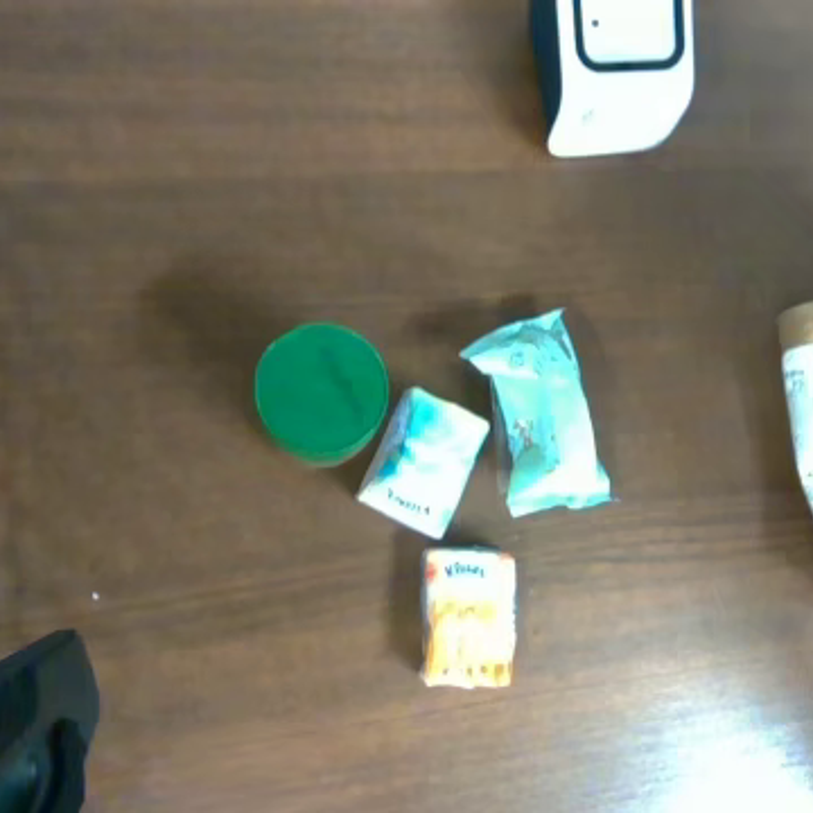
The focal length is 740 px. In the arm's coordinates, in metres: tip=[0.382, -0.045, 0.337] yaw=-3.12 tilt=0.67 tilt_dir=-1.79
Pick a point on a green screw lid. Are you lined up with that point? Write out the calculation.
Green screw lid: pixel (321, 385)
Spot straight below the gripper: (350, 575)
Error right in the picture ≈ -0.021 m
Error up in the picture ≈ 0.094 m
Picture right, in the arm's axes = (cos(yaw), sin(yaw)) = (cos(-3.12), sin(-3.12)) = (-1.000, -0.022)
Picture up, in the arm's axes = (-sin(yaw), cos(yaw)) = (0.022, -1.000)
Move = error right × picture right + error up × picture up = -0.021 × (-1.000, -0.022) + 0.094 × (0.022, -1.000) = (0.023, -0.094) m
Target = tip + move = (0.382, -0.045) + (0.023, -0.094) = (0.405, -0.139) m
Length of the move = √(0.023² + (-0.094)²) = 0.097 m
Lined up (within 0.02 m)? 0.097 ≥ 0.02, so no
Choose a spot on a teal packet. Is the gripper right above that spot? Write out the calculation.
Teal packet: pixel (554, 477)
Spot straight below the gripper: (350, 575)
Error right in the picture ≈ 0.109 m
Error up in the picture ≈ 0.056 m
Picture right, in the arm's axes = (cos(yaw), sin(yaw)) = (cos(-3.12), sin(-3.12)) = (-1.000, -0.022)
Picture up, in the arm's axes = (-sin(yaw), cos(yaw)) = (0.022, -1.000)
Move = error right × picture right + error up × picture up = 0.109 × (-1.000, -0.022) + 0.056 × (0.022, -1.000) = (-0.108, -0.058) m
Target = tip + move = (0.382, -0.045) + (-0.108, -0.058) = (0.274, -0.103) m
Length of the move = √((-0.108)² + (-0.058)²) = 0.123 m
Lined up (within 0.02 m)? 0.123 ≥ 0.02, so no
